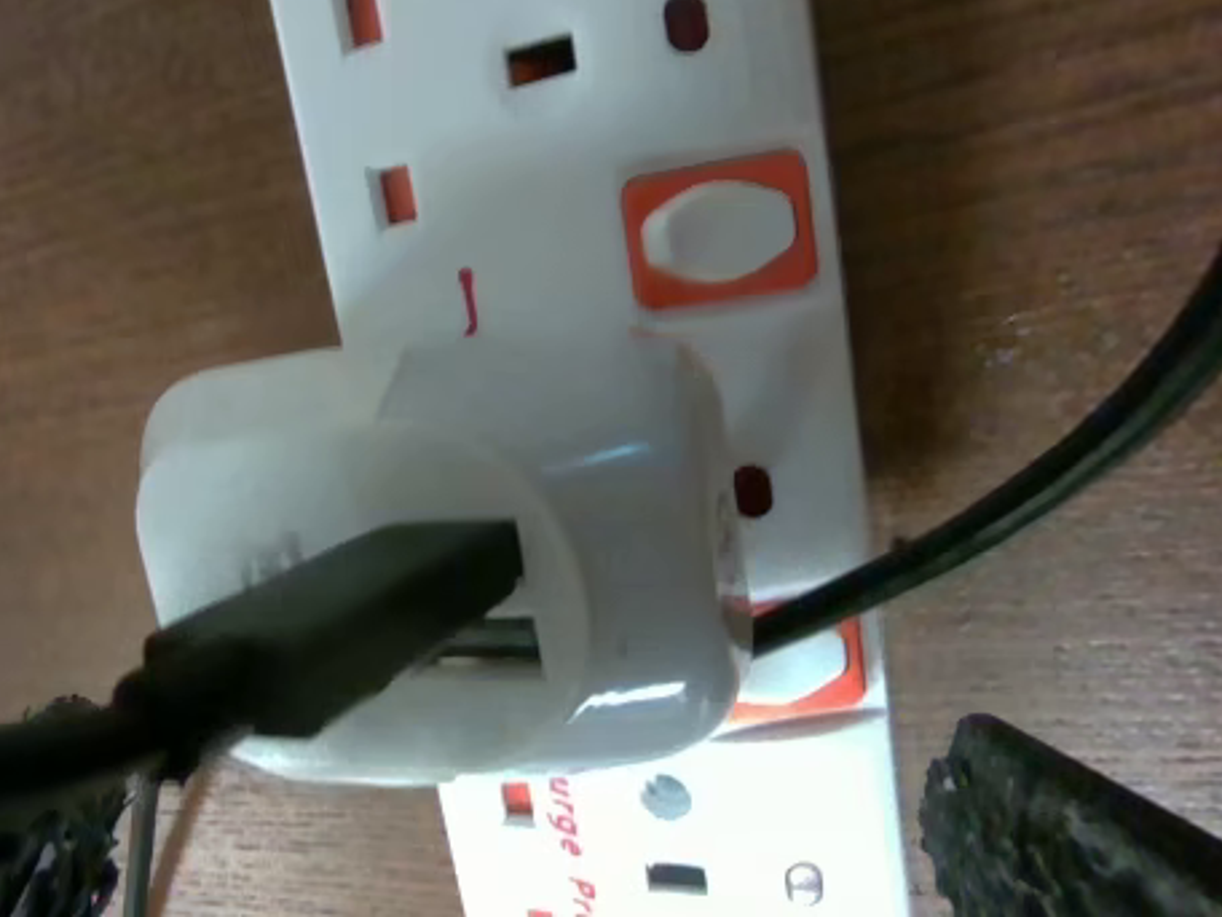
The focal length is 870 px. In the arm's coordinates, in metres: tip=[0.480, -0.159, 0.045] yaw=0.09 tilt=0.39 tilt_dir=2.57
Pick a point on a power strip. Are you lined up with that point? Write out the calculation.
Power strip: pixel (556, 100)
Where the gripper would land: (532, 752)
Error right in the picture ≈ -0.004 m
Error up in the picture ≈ 0.071 m
Picture right, in the arm's axes = (cos(yaw), sin(yaw)) = (cos(0.09), sin(0.09)) = (0.996, 0.090)
Picture up, in the arm's axes = (-sin(yaw), cos(yaw)) = (-0.090, 0.996)
Move = error right × picture right + error up × picture up = -0.004 × (0.996, 0.090) + 0.071 × (-0.090, 0.996) = (-0.010, 0.070) m
Goal = tip + move = (0.480, -0.159) + (-0.010, 0.070) = (0.470, -0.089) m
Distance to move = √((-0.010)² + 0.070²) = 0.071 m
Lined up (within 0.02 m)? 0.071 ≥ 0.02, so no
